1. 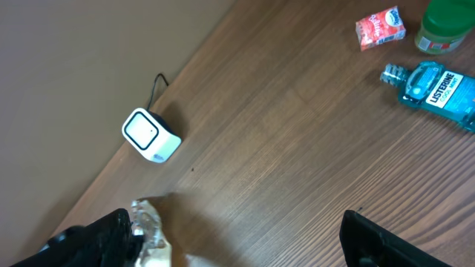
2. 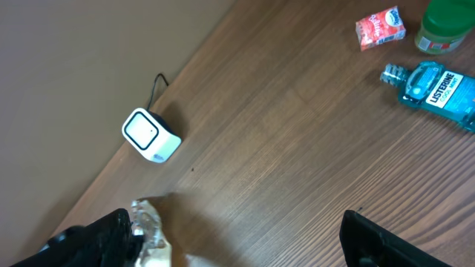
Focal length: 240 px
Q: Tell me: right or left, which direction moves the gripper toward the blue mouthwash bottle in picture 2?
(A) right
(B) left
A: A
